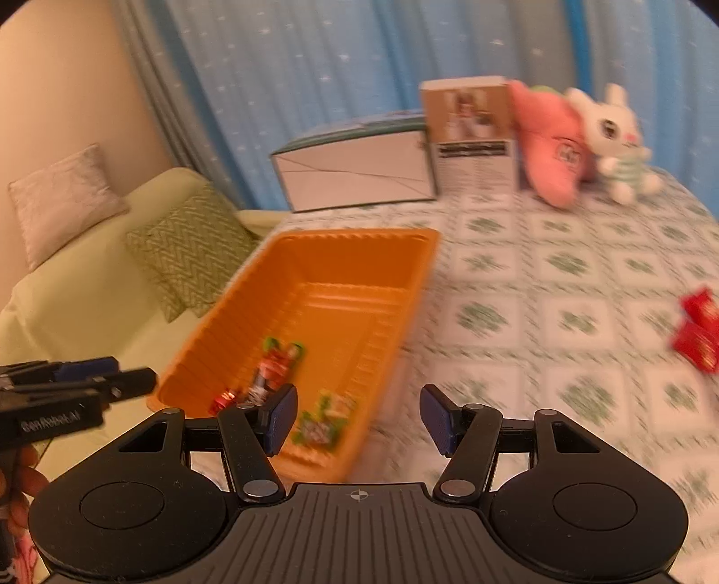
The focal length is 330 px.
Q: The spot at pixel x=548, y=273 closer than the spot at pixel x=125, y=119?
A. No B. Yes
A: B
Q: The spot at pixel x=268, y=94 closer than the spot at pixel x=317, y=452?
A. No B. Yes
A: A
Q: The spot at pixel x=503, y=309 closer than the spot at pixel x=130, y=91?
A. Yes B. No
A: A
Q: Length of the straight line joining the spot at pixel x=125, y=227 and the spot at pixel x=125, y=119?
A. 59.6 centimetres B. 21.1 centimetres C. 35.5 centimetres D. 100.1 centimetres
A: A
Q: Give me the depth of the spot at pixel x=125, y=227.
A. 154.5 centimetres B. 62.7 centimetres C. 98.4 centimetres
A: C
